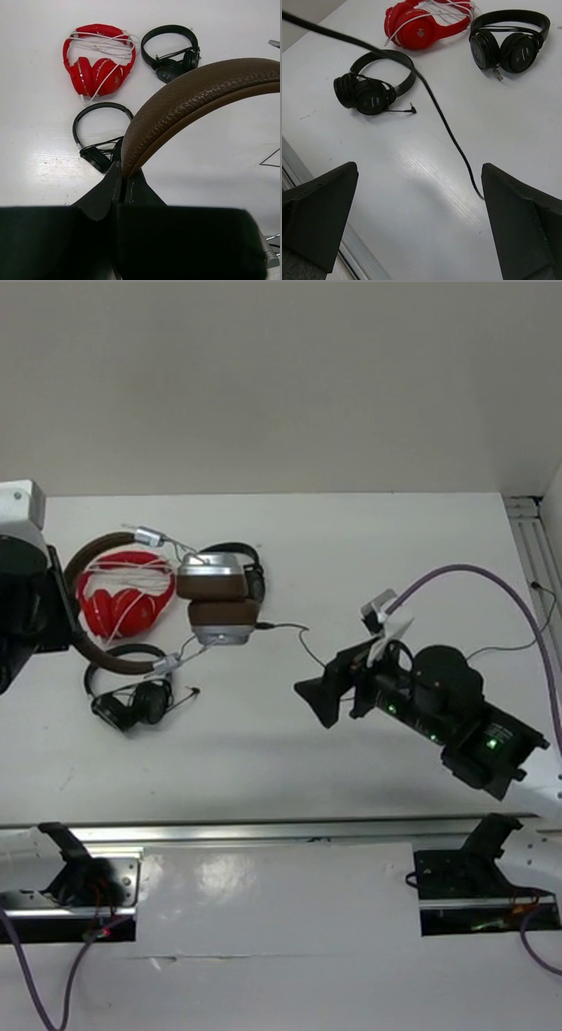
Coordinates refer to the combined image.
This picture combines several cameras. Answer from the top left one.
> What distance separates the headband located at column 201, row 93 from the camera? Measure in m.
0.096 m
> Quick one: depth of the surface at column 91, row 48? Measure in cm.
59.2 cm
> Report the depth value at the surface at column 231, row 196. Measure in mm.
564 mm
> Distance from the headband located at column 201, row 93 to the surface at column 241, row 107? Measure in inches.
22.8 in
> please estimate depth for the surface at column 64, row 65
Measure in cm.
53.3 cm
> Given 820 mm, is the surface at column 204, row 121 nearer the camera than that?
yes
